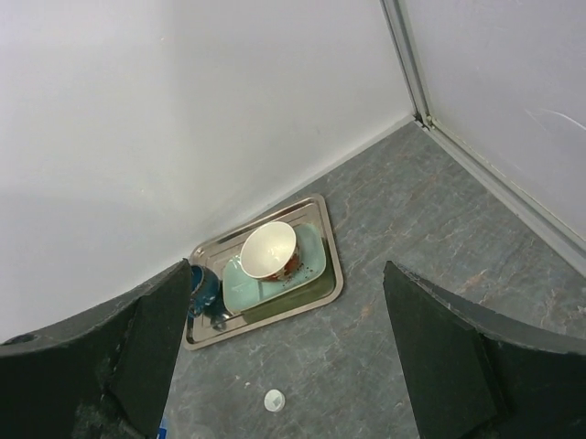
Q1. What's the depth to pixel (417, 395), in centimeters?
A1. 11.0cm

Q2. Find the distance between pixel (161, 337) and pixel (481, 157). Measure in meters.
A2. 0.657m

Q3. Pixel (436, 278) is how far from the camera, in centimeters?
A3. 53.7cm

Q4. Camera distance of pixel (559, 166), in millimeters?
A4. 456mm

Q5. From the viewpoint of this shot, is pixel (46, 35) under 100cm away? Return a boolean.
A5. True

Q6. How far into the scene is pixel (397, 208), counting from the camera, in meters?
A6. 0.644m

